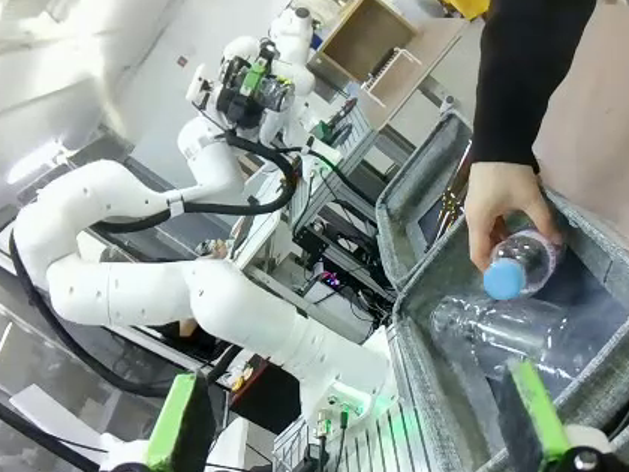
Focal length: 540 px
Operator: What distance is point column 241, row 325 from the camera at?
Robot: 3.0 ft
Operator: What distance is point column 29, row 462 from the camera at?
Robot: 10.4 ft
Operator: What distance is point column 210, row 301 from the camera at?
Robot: 2.9 ft
